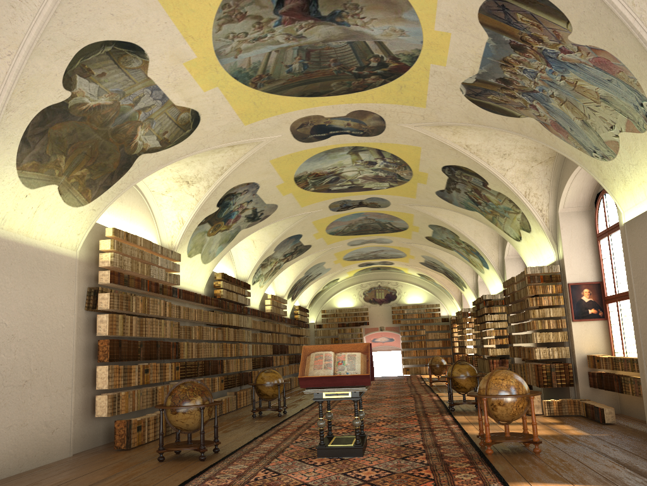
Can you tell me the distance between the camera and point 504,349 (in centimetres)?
2213

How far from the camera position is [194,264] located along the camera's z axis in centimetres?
1826

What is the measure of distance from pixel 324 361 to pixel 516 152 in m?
7.89

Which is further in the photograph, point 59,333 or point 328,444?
point 59,333

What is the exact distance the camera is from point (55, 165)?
10289 mm

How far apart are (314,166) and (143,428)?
8.87 meters

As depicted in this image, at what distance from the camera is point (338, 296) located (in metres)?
41.3

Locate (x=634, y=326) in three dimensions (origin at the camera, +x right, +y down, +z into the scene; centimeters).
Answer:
(592, 137, 1068)

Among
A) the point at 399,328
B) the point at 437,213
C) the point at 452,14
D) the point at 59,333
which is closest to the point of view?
the point at 452,14

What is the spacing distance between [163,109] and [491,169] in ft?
27.7

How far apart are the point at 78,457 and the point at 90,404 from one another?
1.37 metres

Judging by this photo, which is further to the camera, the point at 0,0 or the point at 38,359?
the point at 38,359

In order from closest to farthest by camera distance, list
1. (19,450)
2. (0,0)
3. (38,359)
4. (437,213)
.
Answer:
(0,0)
(19,450)
(38,359)
(437,213)

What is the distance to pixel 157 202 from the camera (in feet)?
52.2

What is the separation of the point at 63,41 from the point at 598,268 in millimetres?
13203

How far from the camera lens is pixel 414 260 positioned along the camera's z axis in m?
34.2

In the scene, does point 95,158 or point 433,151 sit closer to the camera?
point 95,158

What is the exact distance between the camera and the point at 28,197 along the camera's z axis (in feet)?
33.1

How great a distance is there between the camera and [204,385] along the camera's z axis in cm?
1098

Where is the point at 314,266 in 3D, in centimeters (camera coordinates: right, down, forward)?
(-49, 72, 3221)

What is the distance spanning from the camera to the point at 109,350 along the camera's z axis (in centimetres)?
1202

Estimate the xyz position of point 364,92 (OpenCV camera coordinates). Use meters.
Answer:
(0.90, -3.58, 12.43)

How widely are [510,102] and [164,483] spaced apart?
9221mm
